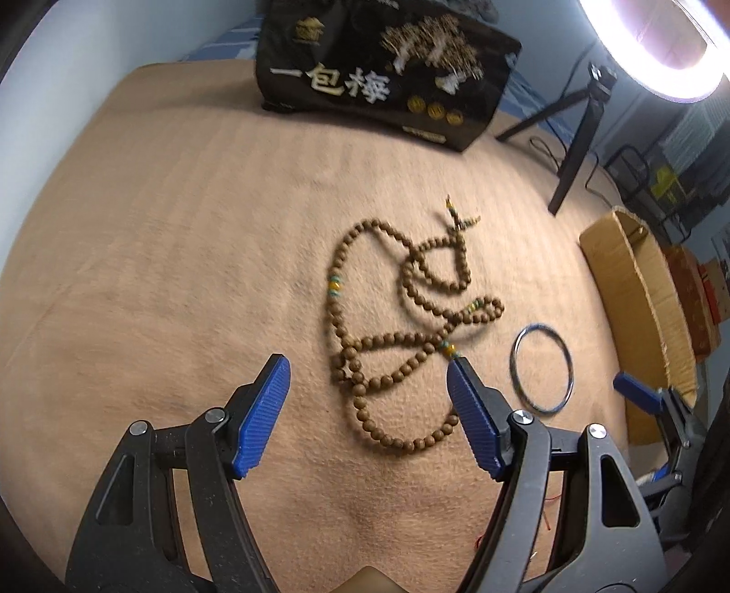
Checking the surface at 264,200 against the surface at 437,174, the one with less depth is the surface at 264,200.
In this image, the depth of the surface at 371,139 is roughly 24 cm.
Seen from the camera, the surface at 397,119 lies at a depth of 23 cm.
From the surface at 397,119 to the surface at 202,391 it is 27 cm.
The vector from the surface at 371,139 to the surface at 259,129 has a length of 10 cm.
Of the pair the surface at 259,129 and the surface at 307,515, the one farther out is the surface at 259,129.
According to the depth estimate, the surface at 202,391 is 12 cm from the camera.
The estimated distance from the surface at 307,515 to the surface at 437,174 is 27 cm.
